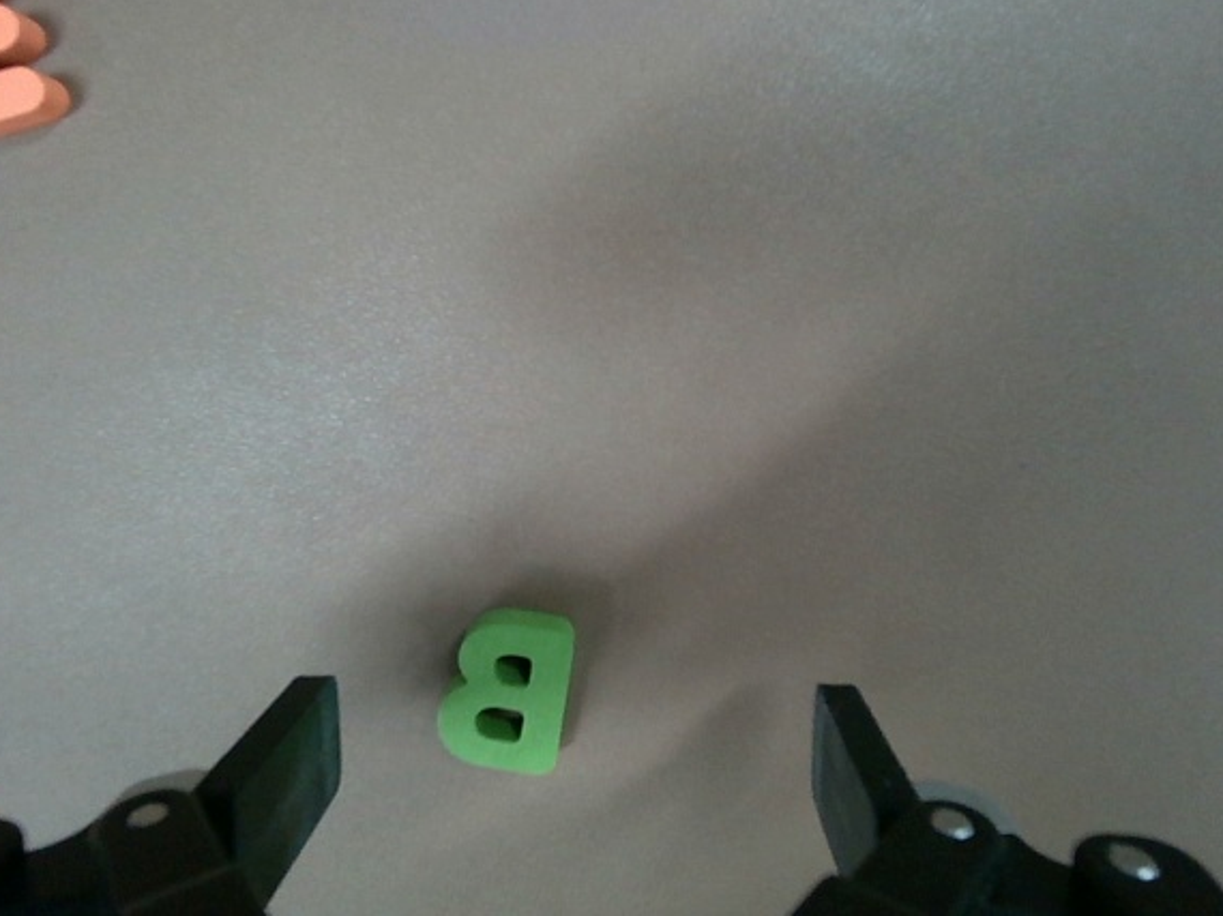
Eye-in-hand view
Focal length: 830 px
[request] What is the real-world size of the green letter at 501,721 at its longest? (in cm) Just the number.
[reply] 3.3
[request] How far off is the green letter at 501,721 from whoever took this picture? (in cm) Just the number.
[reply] 17.0
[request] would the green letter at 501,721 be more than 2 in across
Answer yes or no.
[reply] No
